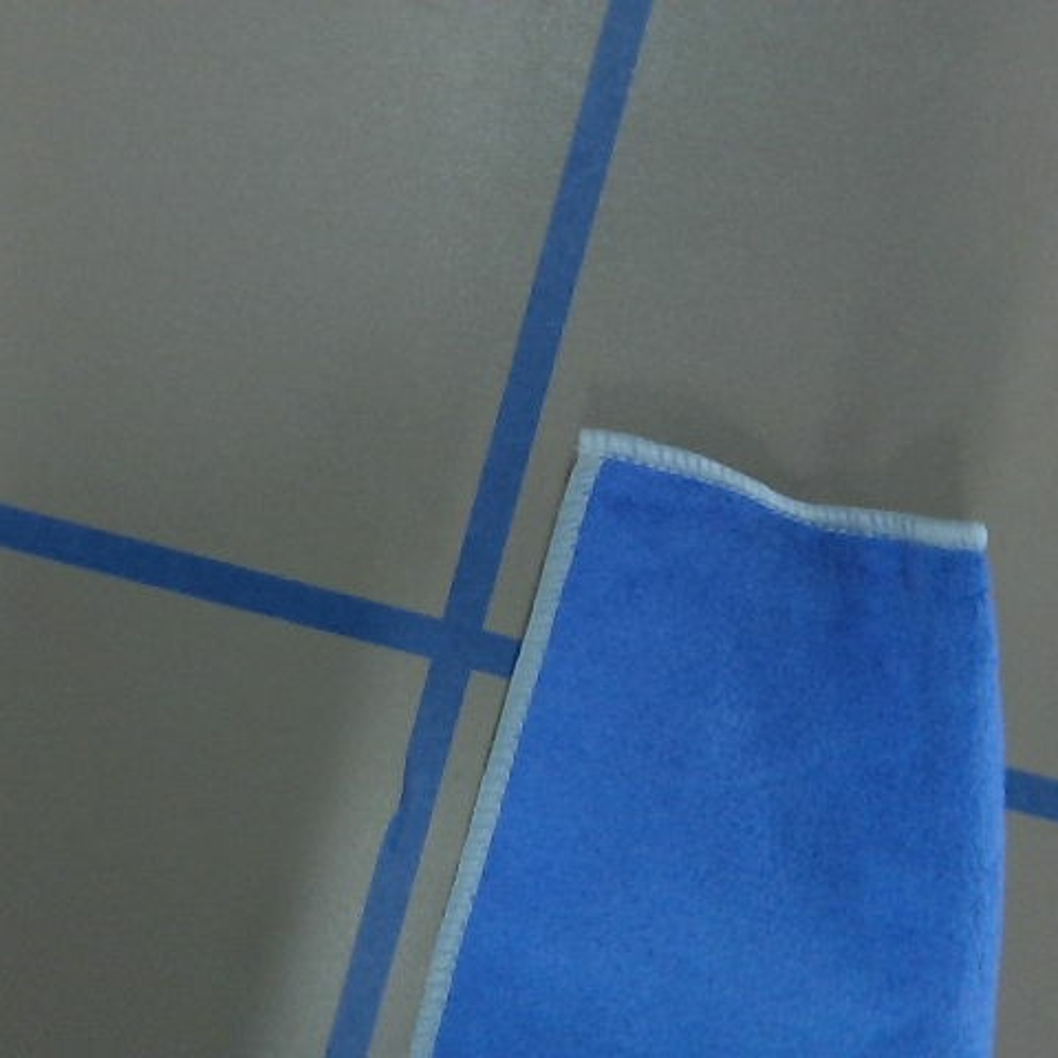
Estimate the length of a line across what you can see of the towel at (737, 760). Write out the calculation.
True span ≈ 12.0 cm
Opposite edges: (494, 743), (1002, 779)
Apparent span = sqrt((1002 - 494)^2 + (779 - 743)^2) = 509 px
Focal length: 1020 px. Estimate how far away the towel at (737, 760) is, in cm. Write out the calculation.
Distance = focal length * true span / apparent span = 1020 * 12.0 / 509 = 24.0 cm
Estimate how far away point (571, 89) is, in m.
0.242
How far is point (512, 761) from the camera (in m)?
0.246
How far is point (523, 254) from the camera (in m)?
0.243
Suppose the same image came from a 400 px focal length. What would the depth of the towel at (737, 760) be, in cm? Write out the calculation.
Distance = focal length * true span / apparent span = 400 * 12.0 / 509 = 9.4 cm
